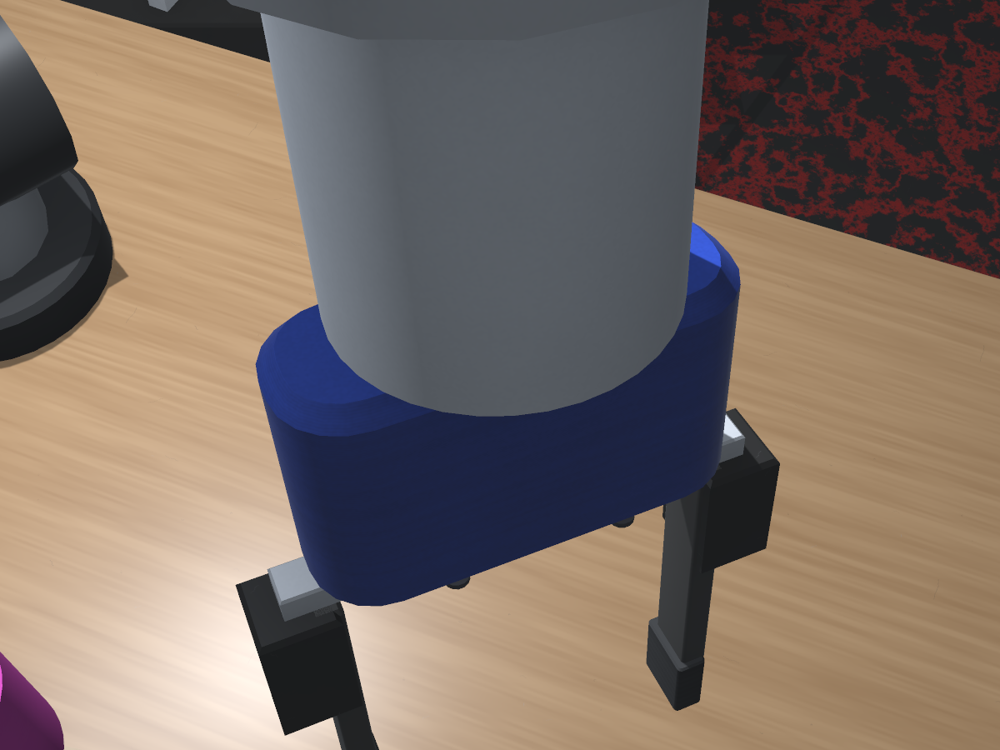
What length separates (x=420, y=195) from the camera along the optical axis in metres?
0.154

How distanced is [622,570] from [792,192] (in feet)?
4.656

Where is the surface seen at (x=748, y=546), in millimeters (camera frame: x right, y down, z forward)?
(54, 37, 267)

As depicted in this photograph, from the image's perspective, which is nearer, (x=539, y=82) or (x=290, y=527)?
(x=539, y=82)

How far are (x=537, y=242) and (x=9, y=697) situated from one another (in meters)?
0.419

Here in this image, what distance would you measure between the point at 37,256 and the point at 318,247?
54.3cm

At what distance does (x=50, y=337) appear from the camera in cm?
67.1

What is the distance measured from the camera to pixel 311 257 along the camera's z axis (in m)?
0.183

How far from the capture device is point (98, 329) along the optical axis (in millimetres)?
685

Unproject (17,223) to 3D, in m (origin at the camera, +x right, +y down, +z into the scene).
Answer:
(-0.252, -0.079, 0.642)

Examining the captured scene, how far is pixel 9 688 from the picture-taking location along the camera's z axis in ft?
1.628

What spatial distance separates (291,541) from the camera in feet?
2.036

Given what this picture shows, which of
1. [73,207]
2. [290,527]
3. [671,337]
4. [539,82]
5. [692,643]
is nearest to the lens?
[539,82]

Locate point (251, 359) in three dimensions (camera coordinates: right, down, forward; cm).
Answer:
(-13.7, -0.9, 67.7)

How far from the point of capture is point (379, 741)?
1.866ft

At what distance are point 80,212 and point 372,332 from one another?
55.8cm

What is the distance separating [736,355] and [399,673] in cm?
25.8

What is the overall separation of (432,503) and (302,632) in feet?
0.138

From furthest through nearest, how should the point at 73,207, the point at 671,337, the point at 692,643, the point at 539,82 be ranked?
1. the point at 73,207
2. the point at 692,643
3. the point at 671,337
4. the point at 539,82

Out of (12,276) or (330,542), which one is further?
(12,276)

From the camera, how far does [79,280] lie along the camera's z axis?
665 millimetres

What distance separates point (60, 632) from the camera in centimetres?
59.2
